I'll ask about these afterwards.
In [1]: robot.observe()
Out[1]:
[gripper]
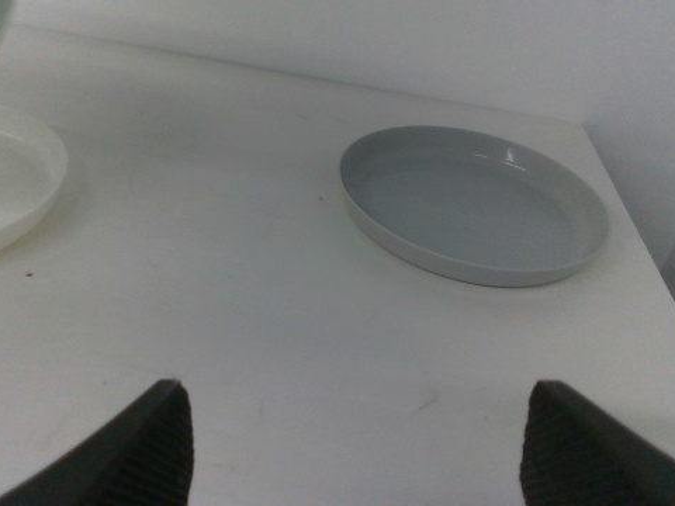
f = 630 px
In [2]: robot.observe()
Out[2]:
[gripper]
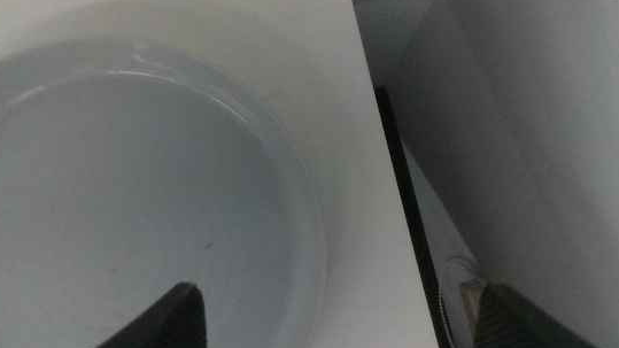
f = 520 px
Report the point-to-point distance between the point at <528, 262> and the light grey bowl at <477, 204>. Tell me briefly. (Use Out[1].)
About 68 millimeters.
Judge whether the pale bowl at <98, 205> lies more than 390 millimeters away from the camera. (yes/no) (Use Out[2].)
no
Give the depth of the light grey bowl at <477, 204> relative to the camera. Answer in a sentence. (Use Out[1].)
It's roughly 454 millimeters from the lens.
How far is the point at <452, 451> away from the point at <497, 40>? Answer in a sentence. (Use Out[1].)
That's roughly 426 millimeters.
